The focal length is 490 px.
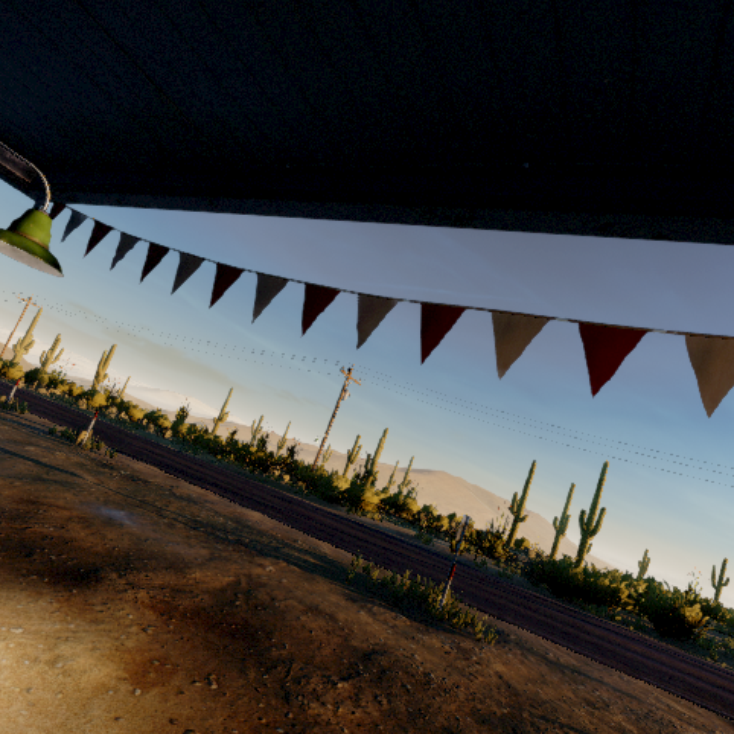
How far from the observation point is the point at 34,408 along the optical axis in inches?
882

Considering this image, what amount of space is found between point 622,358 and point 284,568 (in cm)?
721

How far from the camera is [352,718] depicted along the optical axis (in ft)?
13.2

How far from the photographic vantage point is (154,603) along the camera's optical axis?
5017 mm

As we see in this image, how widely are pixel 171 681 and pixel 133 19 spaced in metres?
4.69

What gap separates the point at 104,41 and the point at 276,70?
1.37 metres

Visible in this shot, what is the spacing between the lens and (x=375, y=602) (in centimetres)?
786

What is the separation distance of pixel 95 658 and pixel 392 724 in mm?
2547

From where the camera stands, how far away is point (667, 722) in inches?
244

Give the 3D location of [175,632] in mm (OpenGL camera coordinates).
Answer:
(-1811, -2551, -4551)

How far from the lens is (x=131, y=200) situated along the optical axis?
5.44 m

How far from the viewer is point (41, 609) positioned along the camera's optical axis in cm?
420

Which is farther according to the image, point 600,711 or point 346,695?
point 600,711

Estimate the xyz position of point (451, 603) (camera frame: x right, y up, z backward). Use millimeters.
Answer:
(1634, -4545, -8906)

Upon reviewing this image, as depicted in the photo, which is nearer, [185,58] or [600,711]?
[185,58]

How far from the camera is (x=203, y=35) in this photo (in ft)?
10.7

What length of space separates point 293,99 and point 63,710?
4.29 m

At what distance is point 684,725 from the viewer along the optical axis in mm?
6270

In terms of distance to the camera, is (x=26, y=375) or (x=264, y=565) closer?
(x=264, y=565)

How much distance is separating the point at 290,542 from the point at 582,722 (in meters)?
6.73

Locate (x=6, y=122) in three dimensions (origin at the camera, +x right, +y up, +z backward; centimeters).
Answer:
(-377, 254, -554)

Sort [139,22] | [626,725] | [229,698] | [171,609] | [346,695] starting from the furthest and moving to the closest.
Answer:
[626,725] → [171,609] → [346,695] → [229,698] → [139,22]

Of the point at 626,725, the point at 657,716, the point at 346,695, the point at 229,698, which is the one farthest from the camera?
the point at 657,716
